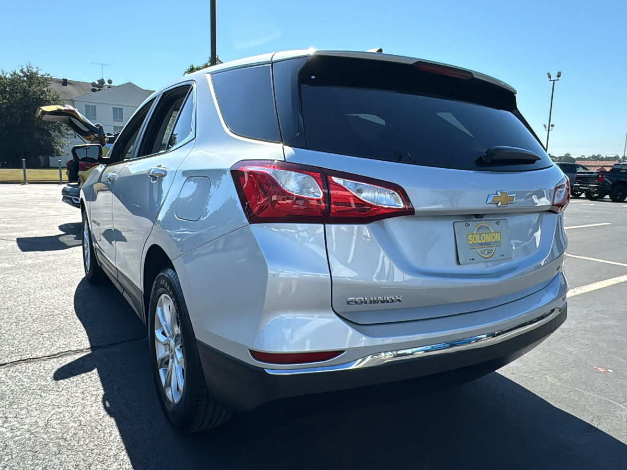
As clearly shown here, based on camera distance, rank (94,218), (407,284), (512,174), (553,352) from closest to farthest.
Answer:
(407,284) → (512,174) → (553,352) → (94,218)

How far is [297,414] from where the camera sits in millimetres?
1934

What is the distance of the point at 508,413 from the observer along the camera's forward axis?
2671 mm

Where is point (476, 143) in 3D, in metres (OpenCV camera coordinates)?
(0.71, -0.40, 2.23)

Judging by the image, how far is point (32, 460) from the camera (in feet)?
7.22

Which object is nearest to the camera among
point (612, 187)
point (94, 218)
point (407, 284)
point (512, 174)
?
point (407, 284)

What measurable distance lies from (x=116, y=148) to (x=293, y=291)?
2.96 m

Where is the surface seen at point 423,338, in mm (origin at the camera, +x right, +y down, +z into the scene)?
(398, 373, 1853)

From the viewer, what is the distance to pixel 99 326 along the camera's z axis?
3.92 m

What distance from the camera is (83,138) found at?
10354 millimetres

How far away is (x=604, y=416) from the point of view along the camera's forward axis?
2.66 m

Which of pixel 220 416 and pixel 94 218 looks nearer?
pixel 220 416

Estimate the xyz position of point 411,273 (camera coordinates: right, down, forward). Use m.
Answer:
(0.35, 0.14, 1.84)

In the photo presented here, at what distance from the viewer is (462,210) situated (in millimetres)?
1954

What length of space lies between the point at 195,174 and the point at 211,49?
13.9 meters

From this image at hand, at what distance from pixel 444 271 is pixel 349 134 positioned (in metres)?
0.63

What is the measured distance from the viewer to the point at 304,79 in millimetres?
2037

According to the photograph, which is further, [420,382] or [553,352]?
[553,352]

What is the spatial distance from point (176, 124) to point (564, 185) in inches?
81.8

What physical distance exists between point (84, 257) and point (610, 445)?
4918 mm

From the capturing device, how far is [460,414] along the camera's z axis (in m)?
2.64

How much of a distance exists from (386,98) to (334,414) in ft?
5.19

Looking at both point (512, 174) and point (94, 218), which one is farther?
point (94, 218)
